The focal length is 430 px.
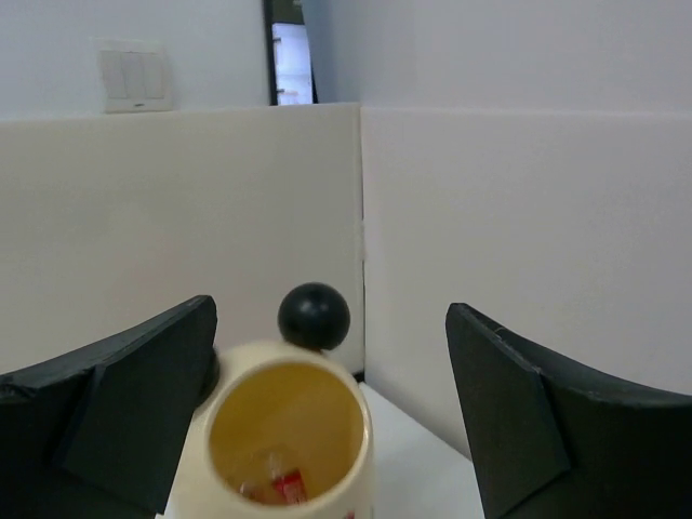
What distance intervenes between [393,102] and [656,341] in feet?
1.588

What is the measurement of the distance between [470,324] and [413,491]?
62.3 centimetres

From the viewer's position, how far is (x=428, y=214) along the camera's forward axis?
2.200ft

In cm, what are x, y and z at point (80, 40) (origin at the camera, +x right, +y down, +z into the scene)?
(-31.6, -26.6, 50.0)

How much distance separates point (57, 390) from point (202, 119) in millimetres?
579

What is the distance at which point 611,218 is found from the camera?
18.18 inches

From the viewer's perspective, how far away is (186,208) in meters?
0.603

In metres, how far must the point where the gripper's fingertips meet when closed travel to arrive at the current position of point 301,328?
0.264

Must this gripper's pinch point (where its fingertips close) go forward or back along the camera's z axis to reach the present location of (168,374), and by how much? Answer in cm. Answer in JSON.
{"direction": "back", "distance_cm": 3.7}

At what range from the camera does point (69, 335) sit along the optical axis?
557 millimetres

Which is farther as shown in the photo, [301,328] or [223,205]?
[223,205]

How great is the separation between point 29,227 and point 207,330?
0.486m

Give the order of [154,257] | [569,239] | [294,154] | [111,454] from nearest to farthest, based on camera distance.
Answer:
[111,454] < [569,239] < [154,257] < [294,154]

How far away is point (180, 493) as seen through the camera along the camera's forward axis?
0.350 metres

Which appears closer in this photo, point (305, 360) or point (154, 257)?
point (305, 360)

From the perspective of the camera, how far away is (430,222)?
0.672m

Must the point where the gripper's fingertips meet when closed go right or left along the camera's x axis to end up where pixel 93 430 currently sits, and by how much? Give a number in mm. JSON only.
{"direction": "left", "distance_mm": 42}

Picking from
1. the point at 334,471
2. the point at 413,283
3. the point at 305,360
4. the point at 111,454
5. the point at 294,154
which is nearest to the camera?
the point at 111,454

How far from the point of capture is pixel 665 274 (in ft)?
1.423

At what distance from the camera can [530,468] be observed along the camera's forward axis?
0.083 m

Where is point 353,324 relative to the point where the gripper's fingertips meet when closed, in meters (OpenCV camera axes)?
(0.020, 0.108, 0.717)

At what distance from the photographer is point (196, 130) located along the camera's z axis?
1.912 ft

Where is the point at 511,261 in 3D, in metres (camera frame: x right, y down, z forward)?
(0.224, -0.003, 0.572)

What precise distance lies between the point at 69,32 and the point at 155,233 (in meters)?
0.254

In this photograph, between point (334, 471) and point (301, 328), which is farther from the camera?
point (334, 471)

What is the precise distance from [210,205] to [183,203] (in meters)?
0.039

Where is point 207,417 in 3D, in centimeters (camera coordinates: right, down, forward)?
(-11.3, 12.6, 34.5)
